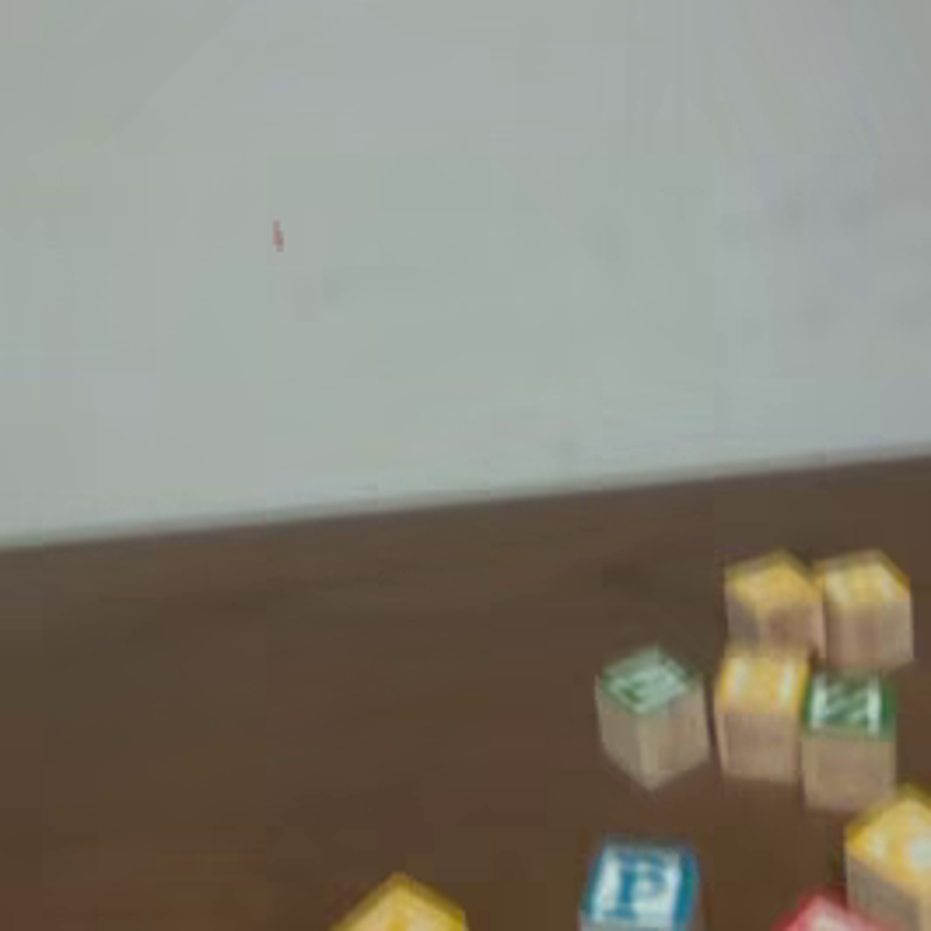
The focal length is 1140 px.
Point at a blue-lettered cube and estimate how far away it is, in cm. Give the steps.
Position in the image: (642, 890)
Endpoints: (582, 903), (698, 903)
Size in pixels = 698 - 582 = 116 px
Physical size ≈ 3.2 cm
Distance = focal length × physical size / size in pixels = 1140 × 3.2 / 116 = 31.4 cm
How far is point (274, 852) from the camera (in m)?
0.41
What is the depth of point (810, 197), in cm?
59.3
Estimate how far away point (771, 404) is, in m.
0.63
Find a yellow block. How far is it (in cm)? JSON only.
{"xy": [915, 838], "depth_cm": 32.6}
